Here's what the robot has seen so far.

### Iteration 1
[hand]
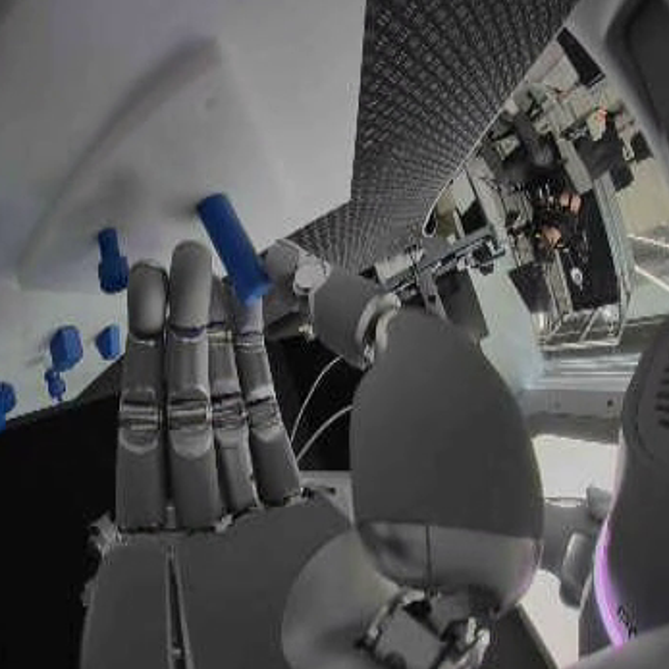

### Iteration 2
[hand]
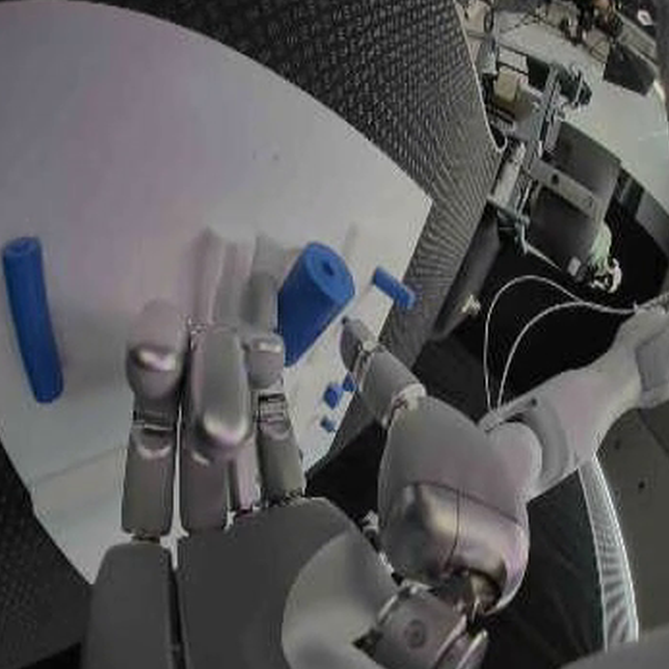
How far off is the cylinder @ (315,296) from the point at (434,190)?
0.248 m
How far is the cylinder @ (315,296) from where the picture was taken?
0.132 m
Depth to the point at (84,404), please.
0.085 m
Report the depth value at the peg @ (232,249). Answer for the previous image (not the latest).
0.104 m
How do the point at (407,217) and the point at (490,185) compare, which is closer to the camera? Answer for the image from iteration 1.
the point at (407,217)
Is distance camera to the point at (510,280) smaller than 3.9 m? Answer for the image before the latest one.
yes
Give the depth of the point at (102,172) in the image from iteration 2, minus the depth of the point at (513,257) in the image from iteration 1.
-2.466 m
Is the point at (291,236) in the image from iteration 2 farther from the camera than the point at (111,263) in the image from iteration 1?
yes
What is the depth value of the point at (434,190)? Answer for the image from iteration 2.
0.294 m
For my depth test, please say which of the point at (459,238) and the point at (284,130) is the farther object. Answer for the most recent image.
the point at (459,238)
